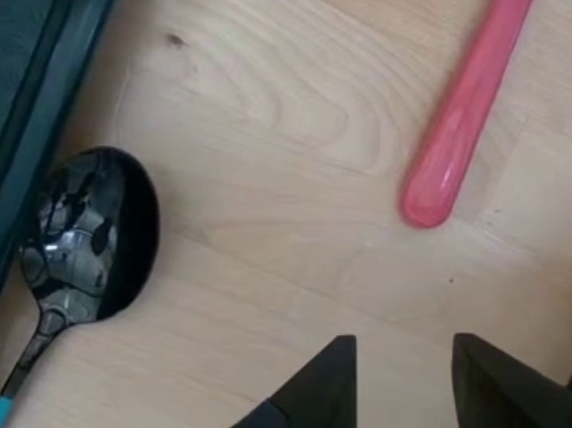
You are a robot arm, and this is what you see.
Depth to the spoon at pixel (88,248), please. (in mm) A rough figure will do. 161 millimeters, roughly.
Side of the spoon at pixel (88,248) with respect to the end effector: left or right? Left, that's it.
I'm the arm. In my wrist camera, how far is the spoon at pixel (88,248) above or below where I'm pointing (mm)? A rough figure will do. Around 4 millimeters up, I think.
